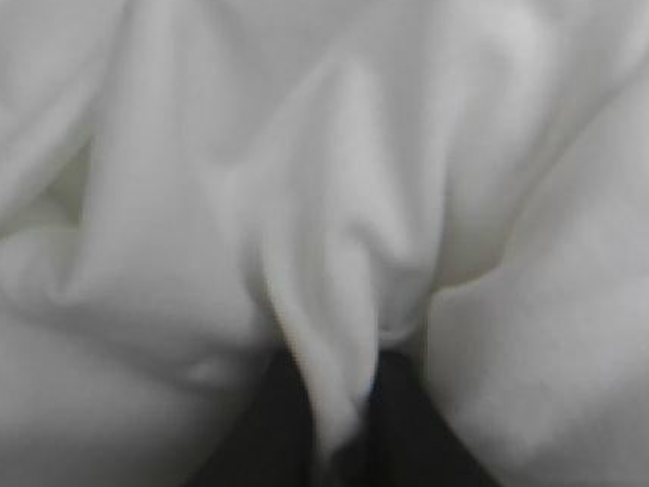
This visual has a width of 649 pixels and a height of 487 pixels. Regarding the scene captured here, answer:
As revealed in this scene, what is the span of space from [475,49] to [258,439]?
3.02 inches

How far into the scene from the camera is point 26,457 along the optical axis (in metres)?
0.14

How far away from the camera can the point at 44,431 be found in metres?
0.14

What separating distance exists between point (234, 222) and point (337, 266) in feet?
0.07

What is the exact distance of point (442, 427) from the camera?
0.10 metres

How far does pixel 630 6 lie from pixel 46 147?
112 mm

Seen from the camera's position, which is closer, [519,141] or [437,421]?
[437,421]

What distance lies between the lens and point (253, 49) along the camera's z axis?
0.14 m

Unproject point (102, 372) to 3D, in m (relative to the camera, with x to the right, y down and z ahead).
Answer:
(-0.040, 0.023, 0.136)

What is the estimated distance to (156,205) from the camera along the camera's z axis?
133 mm

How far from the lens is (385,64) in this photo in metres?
0.13

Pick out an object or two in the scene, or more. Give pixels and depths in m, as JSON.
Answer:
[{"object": "T-shirt", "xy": [304, 155], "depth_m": 0.131}]

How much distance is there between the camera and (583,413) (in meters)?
0.12

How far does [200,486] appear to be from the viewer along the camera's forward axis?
0.267 ft

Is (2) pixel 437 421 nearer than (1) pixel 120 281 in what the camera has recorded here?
Yes

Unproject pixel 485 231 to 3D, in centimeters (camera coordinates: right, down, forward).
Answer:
(2.9, -0.2, 13.4)
